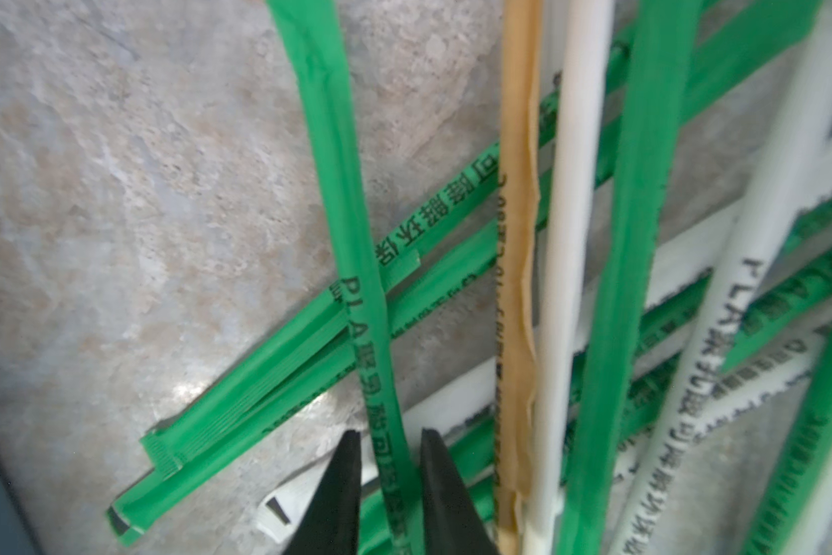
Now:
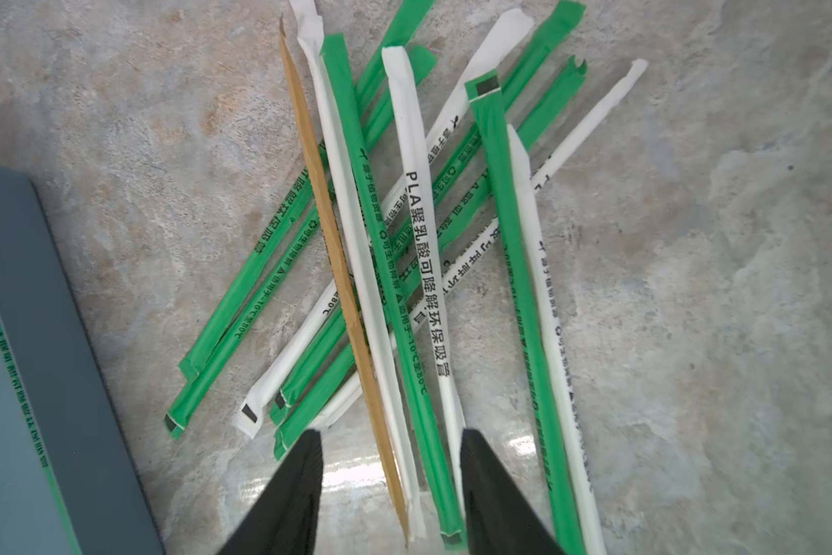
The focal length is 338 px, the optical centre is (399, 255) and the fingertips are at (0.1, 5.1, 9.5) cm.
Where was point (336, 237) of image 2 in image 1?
[521, 327]
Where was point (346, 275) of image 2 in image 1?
[522, 396]
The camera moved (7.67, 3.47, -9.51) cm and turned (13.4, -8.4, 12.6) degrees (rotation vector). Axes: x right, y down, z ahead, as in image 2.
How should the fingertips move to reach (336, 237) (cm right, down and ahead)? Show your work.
Match in image 1: (521, 327)
Lens distortion: small
With the camera's turn undone = (521, 327) rotated by (-13.4, 8.4, -12.6) degrees = (617, 384)
Disparity in x = 617 − 336 = 281 px
Pixels from centre = 617 − 399 = 218 px
Depth = (focal length × move right − pixels from centre × move ahead) ÷ disparity = (338 × 7.67 − 218 × (-9.51)) ÷ 281 = (2592.46 − (-2073.18)) ÷ 281 = 4665.64 ÷ 281 = 16.6 cm
Right of the camera = (x − centre x) × depth ÷ focal length = (336 − 399) × 16.6 ÷ 338 = -3.1 cm
Down from the camera = (y − centre y) × depth ÷ focal length = (237 − 255) × 16.6 ÷ 338 = -0.9 cm
From the fingertips = (right, down, depth) − fingertips = (-3.1, -0.9, 16.6) − (0.1, 5.1, 9.5) = (-3.2, -6.0, 7.1) cm
Would closing now pinch that exact spot? no
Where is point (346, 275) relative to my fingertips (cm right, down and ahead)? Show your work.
Match in image 1: (522, 396)
Lens distortion: small
With the camera's turn undone = (522, 396) rotated by (-13.4, 8.4, -12.6) degrees = (648, 472)
Disparity in x = 648 − 346 = 302 px
Pixels from centre = 648 − 399 = 249 px
Depth = (focal length × move right − pixels from centre × move ahead) ÷ disparity = (338 × 7.67 − 249 × (-9.51)) ÷ 302 = (2592.46 − (-2367.99)) ÷ 302 = 4960.45 ÷ 302 = 16.4 cm
Right of the camera = (x − centre x) × depth ÷ focal length = (346 − 399) × 16.4 ÷ 338 = -2.6 cm
Down from the camera = (y − centre y) × depth ÷ focal length = (275 − 255) × 16.4 ÷ 338 = 1.0 cm
From the fingertips = (right, down, depth) − fingertips = (-2.6, 1.0, 16.4) − (0.1, 5.1, 9.5) = (-2.7, -4.1, 6.9) cm
Would closing now pinch that exact spot? no
